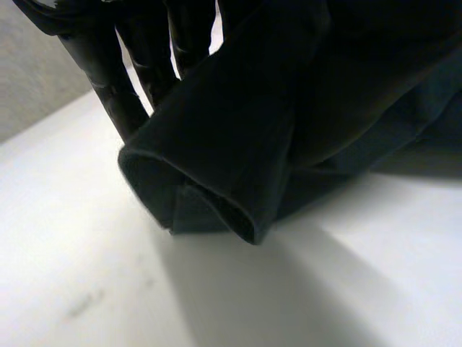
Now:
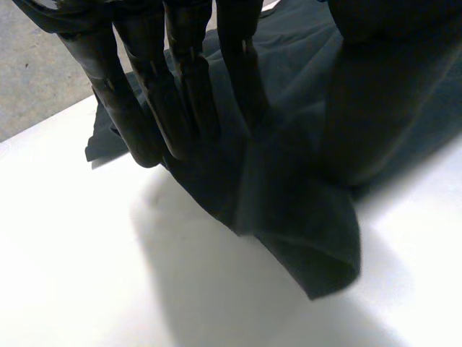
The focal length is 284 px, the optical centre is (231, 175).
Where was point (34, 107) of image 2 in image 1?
[74, 83]
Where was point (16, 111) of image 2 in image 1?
[59, 87]
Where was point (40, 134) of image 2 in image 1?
[86, 108]
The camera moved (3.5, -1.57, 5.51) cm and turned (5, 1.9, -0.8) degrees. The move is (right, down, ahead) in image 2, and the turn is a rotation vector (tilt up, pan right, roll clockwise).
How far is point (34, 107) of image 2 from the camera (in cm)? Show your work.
Match in image 1: (74, 83)
Lens distortion: small
Corrected for the turn = (74, 83) rotated by (-5, -1.9, 0.8) degrees = (67, 106)
Parallax in x = 67 - 34 = 33 px
Pixels from centre = 67 - 231 = -164 px
Depth = (focal length * move right - pixels from centre * move ahead) / parallax = (284 * 3.5 - (-164) * 5.51) / 33 = (994 - (-903.64)) / 33 = 1897.64 / 33 = 57.5 cm
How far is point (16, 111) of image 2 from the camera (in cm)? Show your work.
Match in image 1: (59, 87)
Lens distortion: small
Corrected for the turn = (59, 87) rotated by (-5, -1.9, 0.8) degrees = (51, 110)
Parallax in x = 51 - 16 = 35 px
Pixels from centre = 51 - 231 = -180 px
Depth = (focal length * move right - pixels from centre * move ahead) / parallax = (284 * 3.5 - (-180) * 5.51) / 35 = (994 - (-991.8)) / 35 = 1985.8 / 35 = 56.7 cm
